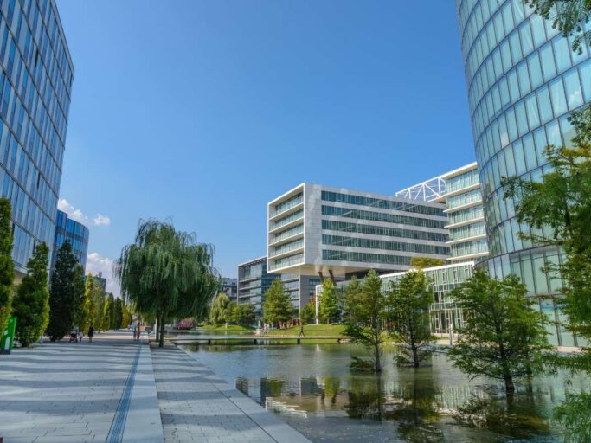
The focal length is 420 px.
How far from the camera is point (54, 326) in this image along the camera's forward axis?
31950 mm

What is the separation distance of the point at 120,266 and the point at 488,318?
22.4m

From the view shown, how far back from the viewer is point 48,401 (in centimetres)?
895

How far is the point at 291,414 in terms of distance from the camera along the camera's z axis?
956cm

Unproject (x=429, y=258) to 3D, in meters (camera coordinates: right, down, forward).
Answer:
(24.15, 6.64, 77.25)

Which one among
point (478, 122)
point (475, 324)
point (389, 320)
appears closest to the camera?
point (475, 324)

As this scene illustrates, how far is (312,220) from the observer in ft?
243

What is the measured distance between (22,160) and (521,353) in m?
33.1

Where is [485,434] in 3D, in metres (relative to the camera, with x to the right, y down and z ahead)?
(3.54, 3.99, 8.05)

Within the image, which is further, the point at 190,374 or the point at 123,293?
the point at 123,293

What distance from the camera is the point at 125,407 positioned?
8.49 meters

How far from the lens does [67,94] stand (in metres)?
42.8

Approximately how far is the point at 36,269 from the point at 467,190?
69447 millimetres

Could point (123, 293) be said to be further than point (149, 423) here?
Yes

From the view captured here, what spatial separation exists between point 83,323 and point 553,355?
142ft

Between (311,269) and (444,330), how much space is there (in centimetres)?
3001

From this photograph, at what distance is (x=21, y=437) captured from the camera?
611 centimetres

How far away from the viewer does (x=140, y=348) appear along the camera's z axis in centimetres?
2745

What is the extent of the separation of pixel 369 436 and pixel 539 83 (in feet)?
98.7

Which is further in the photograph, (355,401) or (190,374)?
(190,374)

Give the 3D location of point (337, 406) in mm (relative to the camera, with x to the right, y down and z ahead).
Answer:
(1055, 4628, 10648)

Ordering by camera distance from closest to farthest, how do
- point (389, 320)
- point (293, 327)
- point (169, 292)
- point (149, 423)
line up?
point (149, 423), point (389, 320), point (169, 292), point (293, 327)

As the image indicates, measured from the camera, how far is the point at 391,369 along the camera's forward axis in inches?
766
